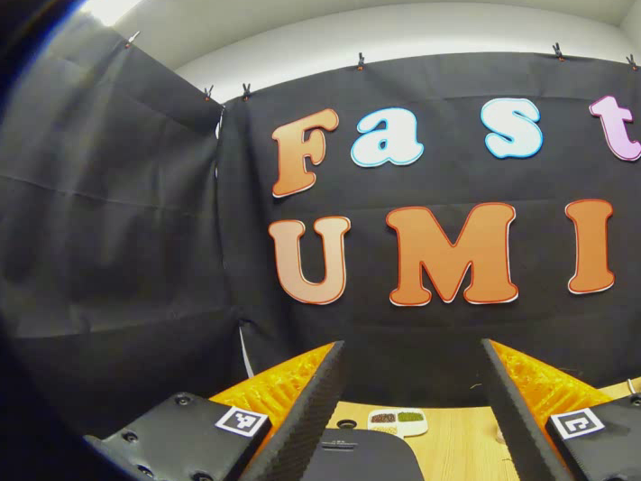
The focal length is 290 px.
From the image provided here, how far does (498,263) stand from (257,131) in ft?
3.186

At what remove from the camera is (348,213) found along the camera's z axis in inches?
32.80

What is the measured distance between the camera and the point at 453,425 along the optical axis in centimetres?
53.5

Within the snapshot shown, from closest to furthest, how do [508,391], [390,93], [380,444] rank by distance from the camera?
1. [508,391]
2. [380,444]
3. [390,93]

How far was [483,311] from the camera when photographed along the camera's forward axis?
0.647m

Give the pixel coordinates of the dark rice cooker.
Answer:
[366, 473]

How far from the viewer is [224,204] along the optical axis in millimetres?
1069

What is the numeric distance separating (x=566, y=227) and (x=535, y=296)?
0.227 m

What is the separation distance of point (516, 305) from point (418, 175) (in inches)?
19.14

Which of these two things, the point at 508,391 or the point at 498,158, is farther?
the point at 498,158

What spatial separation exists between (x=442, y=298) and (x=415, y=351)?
0.204m

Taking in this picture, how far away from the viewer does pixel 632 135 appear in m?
0.399

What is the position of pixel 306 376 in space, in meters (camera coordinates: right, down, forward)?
(-0.011, 0.070, 0.119)

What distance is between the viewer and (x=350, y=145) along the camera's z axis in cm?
83.8

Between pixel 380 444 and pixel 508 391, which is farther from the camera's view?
pixel 380 444

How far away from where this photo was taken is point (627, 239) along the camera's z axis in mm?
431

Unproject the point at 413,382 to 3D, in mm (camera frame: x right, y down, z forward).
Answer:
(245, 492, 742)

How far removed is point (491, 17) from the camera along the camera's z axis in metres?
0.671
